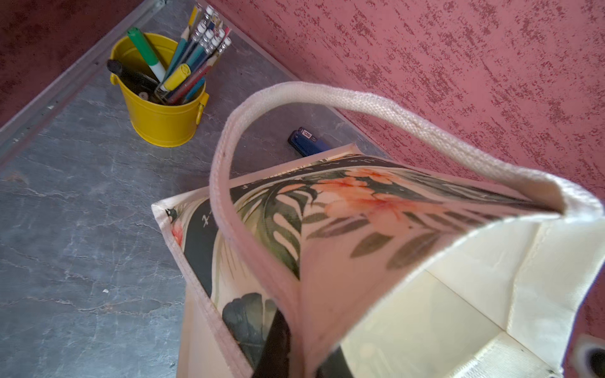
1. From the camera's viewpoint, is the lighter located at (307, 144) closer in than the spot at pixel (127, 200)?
nope
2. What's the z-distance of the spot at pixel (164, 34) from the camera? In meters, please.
about 0.383 m
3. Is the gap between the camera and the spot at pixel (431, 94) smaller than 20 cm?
nope
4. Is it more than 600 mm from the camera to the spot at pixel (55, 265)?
nope
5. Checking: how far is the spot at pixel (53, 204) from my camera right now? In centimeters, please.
about 26.5 cm
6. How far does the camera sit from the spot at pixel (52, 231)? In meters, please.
about 0.260 m
